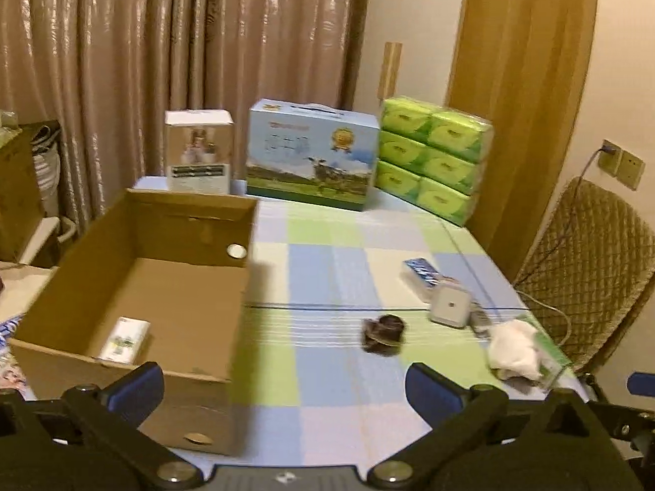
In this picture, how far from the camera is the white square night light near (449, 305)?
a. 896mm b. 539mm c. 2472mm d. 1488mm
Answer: b
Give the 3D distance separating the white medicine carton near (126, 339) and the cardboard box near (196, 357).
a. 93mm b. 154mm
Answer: a
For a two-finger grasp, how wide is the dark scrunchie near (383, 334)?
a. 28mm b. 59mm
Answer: b
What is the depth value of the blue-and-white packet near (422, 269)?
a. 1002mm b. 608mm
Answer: b
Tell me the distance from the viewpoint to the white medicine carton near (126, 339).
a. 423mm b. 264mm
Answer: a
